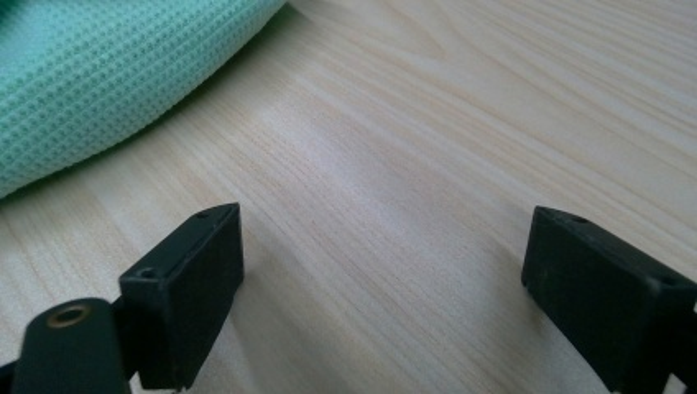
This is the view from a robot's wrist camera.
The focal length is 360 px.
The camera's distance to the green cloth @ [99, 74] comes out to 4.4 inches.
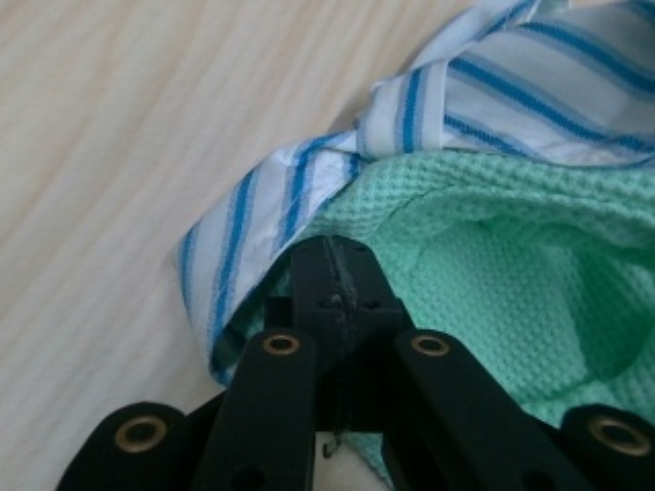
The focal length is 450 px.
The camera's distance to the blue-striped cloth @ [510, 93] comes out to 4.8 inches.
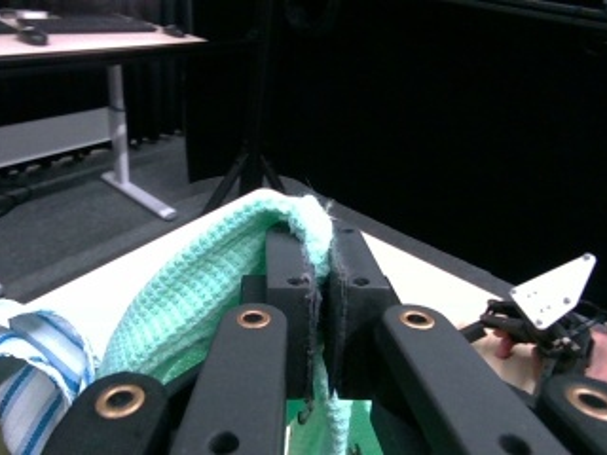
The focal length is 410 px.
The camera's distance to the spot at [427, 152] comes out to 54.2 inches.
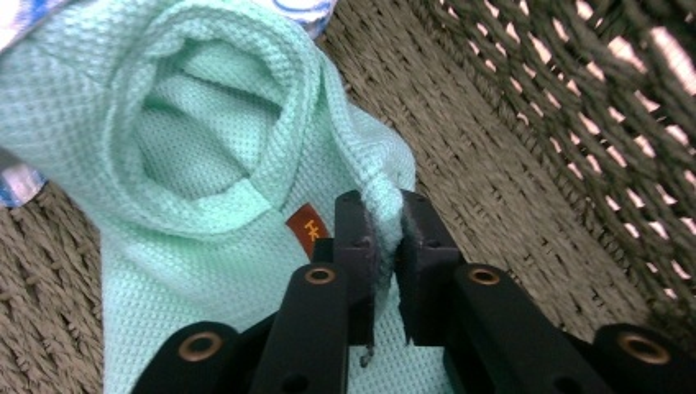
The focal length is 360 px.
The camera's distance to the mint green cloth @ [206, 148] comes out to 4.6 inches.
